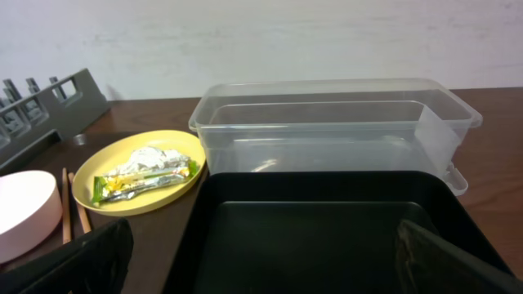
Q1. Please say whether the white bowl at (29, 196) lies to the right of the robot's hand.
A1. no

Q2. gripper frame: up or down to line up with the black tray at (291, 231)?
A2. Go down.

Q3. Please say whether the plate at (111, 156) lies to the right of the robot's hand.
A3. no

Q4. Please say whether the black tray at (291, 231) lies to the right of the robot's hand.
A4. yes

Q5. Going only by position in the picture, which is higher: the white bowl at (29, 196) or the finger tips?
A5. In the picture, the white bowl at (29, 196) appears higher than the finger tips.

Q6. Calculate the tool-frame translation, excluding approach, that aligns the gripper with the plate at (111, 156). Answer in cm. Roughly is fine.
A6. Shift 24 cm to the left and 12 cm down.

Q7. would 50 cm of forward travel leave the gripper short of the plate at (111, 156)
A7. no

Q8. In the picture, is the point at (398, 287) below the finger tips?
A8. Yes.

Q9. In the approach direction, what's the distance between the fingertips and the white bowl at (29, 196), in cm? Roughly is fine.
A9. About 21 cm along the axis.

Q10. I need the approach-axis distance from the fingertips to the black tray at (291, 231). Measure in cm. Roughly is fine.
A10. Around 16 cm to go.

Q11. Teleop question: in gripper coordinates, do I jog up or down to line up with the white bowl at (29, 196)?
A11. Shift down.

